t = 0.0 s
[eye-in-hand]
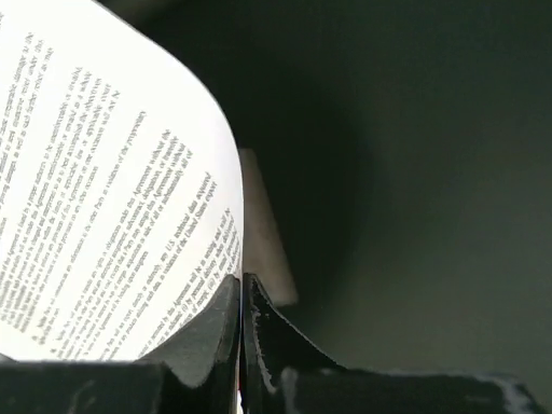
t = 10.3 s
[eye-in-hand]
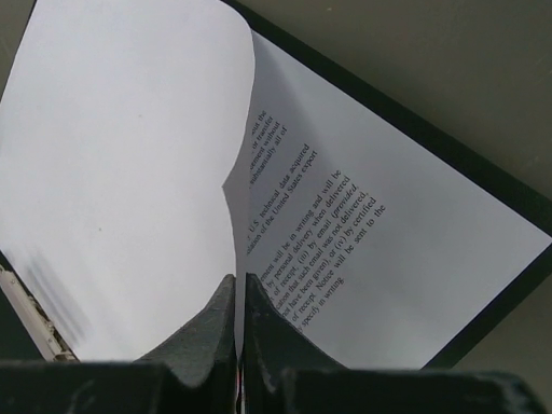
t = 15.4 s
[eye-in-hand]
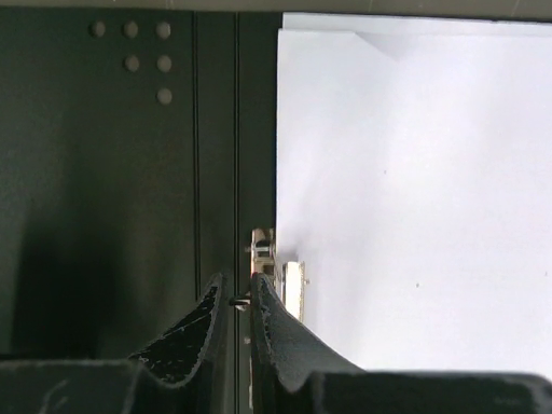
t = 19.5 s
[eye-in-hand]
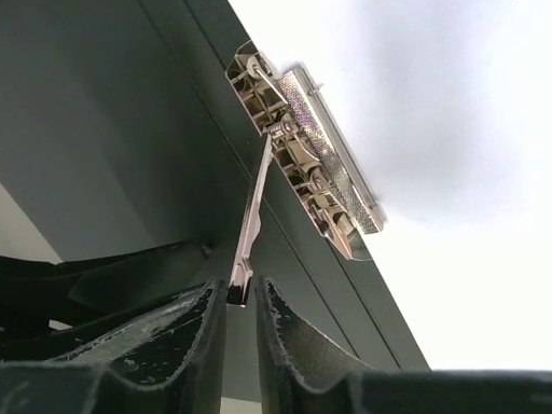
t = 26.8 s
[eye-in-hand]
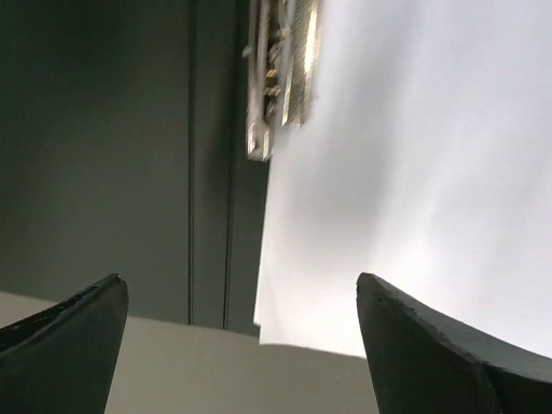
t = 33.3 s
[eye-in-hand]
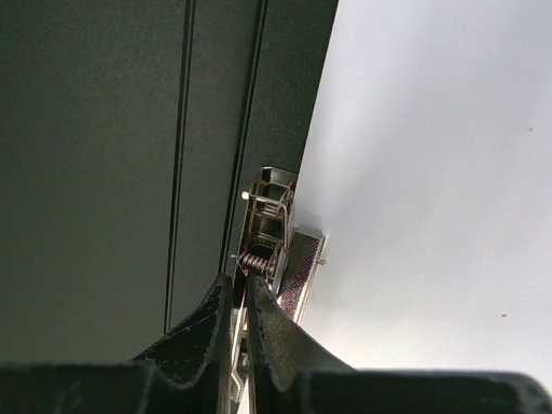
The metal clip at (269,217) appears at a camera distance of 18 cm.
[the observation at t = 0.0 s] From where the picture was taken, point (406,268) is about 23 cm away.
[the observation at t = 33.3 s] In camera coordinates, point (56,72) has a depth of 17 cm.
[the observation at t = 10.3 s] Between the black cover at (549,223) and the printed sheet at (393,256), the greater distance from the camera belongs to the printed sheet.
